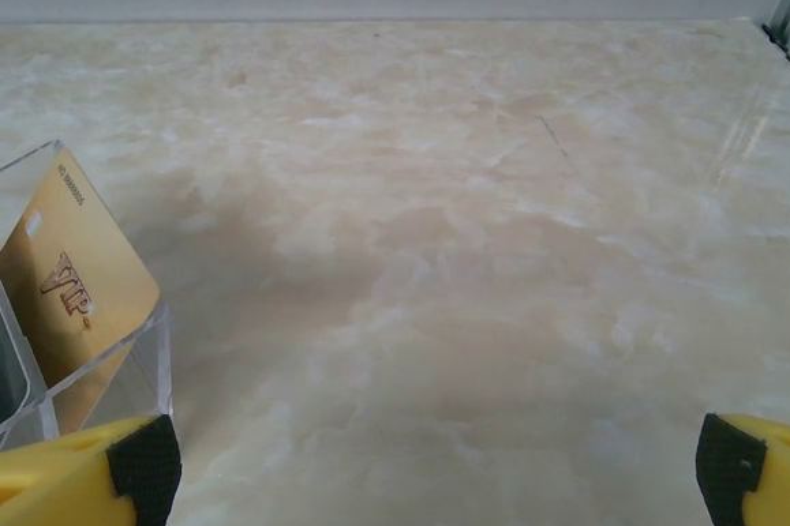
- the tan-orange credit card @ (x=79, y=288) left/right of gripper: left
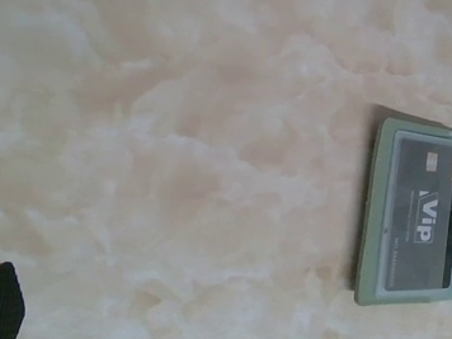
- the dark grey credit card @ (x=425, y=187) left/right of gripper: right
